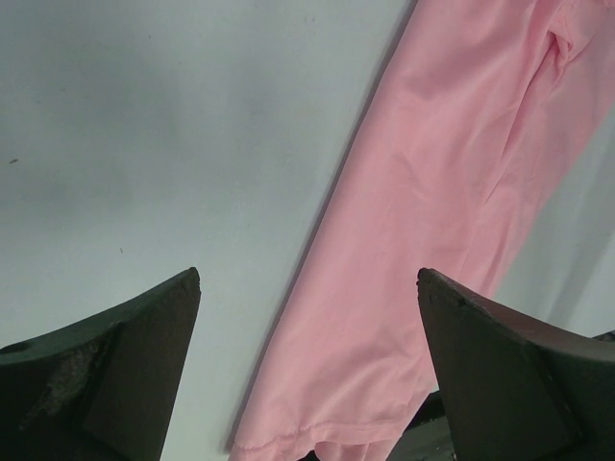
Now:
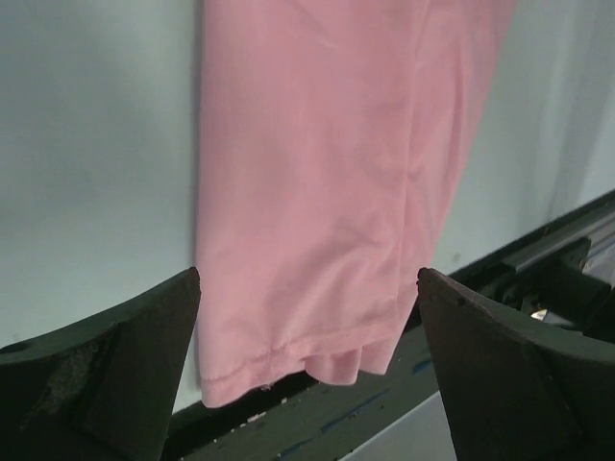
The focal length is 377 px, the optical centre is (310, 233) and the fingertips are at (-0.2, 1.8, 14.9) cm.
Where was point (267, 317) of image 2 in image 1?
[303, 400]
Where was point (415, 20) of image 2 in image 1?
[486, 192]
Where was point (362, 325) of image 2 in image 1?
[375, 423]
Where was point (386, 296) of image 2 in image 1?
[400, 400]
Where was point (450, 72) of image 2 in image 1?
[499, 231]
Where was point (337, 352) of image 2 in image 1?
[348, 444]
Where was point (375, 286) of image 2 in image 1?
[394, 390]
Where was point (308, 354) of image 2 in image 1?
[324, 440]
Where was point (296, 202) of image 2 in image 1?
[357, 309]
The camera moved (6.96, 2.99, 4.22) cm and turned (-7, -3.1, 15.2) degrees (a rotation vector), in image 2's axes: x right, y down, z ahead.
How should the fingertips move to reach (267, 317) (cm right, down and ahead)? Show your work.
Same point in image 1: (303, 400)
Lens distortion: small
Without the rotation = (303, 400) rotated by (7, 3.1, -15.2) degrees = (359, 342)
Shift in x = 359 − 267 = 92 px
Pixels from centre = 359 − 310 = 49 px
Depth = (focal length × move right − pixels from centre × move ahead) ÷ shift = (377 × 6.96 − 49 × 4.22) ÷ 92 = (2623.92 − 206.78) ÷ 92 = 2417.14 ÷ 92 = 26.3 cm
Right of the camera = (x − centre x) × depth ÷ focal length = (267 − 310) × 26.3 ÷ 377 = -3.0 cm
Down from the camera = (y − centre y) × depth ÷ focal length = (317 − 233) × 26.3 ÷ 377 = 5.9 cm
From the fingertips = (right, down, depth) − fingertips = (-3.0, 5.9, 26.3) − (-0.2, 1.8, 14.9) = (-2.8, 4.1, 11.4) cm
Between the fingers? no
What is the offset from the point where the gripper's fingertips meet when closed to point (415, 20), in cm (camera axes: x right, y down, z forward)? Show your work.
Same point in image 1: (486, 192)
Lens distortion: small
Without the rotation = (486, 192) rotated by (7, 3.1, -15.2) degrees = (493, 93)
Shift in x = 493 − 415 = 78 px
Pixels from centre = 493 − 310 = 183 px
Depth = (focal length × move right − pixels from centre × move ahead) ÷ shift = (377 × 6.96 − 183 × 4.22) ÷ 78 = (2623.92 − 772.26) ÷ 78 = 1851.66 ÷ 78 = 23.7 cm
Right of the camera ≈ 6.7 cm
Down from the camera ≈ -13.6 cm
From the fingertips = (right, down, depth) − fingertips = (6.7, -13.6, 23.7) − (-0.2, 1.8, 14.9) = (6.9, -15.4, 8.8) cm
Between the fingers? no
